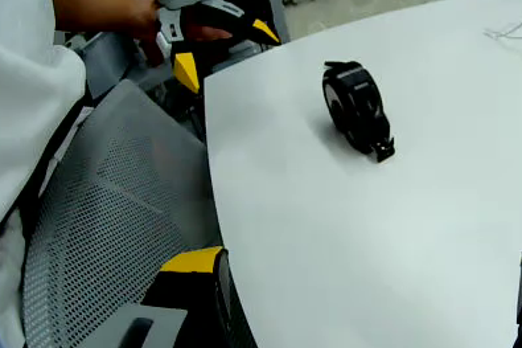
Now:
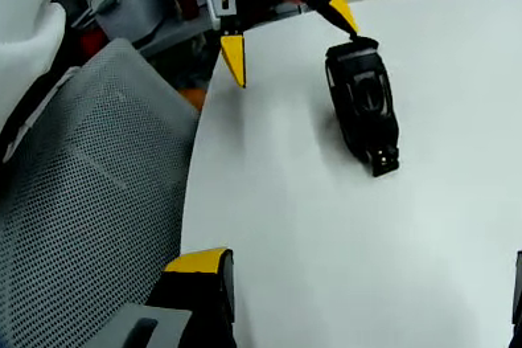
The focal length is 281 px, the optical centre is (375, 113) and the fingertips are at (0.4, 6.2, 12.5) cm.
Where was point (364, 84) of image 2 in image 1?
[362, 92]
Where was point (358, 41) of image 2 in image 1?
[342, 64]
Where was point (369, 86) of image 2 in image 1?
[367, 93]
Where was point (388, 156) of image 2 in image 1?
[386, 145]
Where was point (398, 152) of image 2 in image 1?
[393, 141]
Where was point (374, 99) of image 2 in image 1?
[372, 102]
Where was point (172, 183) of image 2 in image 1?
[199, 206]
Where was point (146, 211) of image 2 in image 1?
[184, 232]
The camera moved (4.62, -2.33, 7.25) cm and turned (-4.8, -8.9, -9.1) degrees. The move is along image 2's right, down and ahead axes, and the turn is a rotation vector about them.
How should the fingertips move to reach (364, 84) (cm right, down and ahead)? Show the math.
In image 1: (362, 92)
Lens distortion: small
Without the rotation = (362, 92) rotated by (4.8, 8.9, 9.1) degrees = (411, 70)
Disparity in x = 411 - 364 = 47 px
Pixels from centre = 411 - 375 = 36 px
Depth = (focal length × move right - pixels from centre × move ahead) / disparity = (281 × 4.62 - 36 × 7.25) / 47 = (1298.22 - 261) / 47 = 1037.22 / 47 = 22.1 cm
Right of the camera = (x - centre x) × depth / focal length = (364 - 375) × 22.1 / 281 = -0.9 cm
Down from the camera = (y - centre y) × depth / focal length = (84 - 113) × 22.1 / 281 = -2.3 cm
From the fingertips = (right, down, depth) - fingertips = (-0.9, -2.3, 22.1) - (0.4, 6.2, 12.5) = (-1.3, -8.5, 9.6) cm
Is that point where the fingertips would close? no
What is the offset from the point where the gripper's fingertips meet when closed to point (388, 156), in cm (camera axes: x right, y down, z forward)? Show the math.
In image 1: (386, 145)
Lens distortion: small
Without the rotation = (386, 145) rotated by (4.8, 8.9, 9.1) degrees = (427, 127)
Disparity in x = 427 - 388 = 39 px
Pixels from centre = 427 - 375 = 52 px
Depth = (focal length × move right - pixels from centre × move ahead) / disparity = (281 × 4.62 - 52 × 7.25) / 39 = (1298.22 - 377) / 39 = 921.22 / 39 = 23.6 cm
Right of the camera = (x - centre x) × depth / focal length = (388 - 375) × 23.6 / 281 = 1.1 cm
Down from the camera = (y - centre y) × depth / focal length = (156 - 113) × 23.6 / 281 = 3.6 cm
From the fingertips = (right, down, depth) - fingertips = (1.1, 3.6, 23.6) - (0.4, 6.2, 12.5) = (0.7, -2.6, 11.1) cm
Is that point where the fingertips would close? no
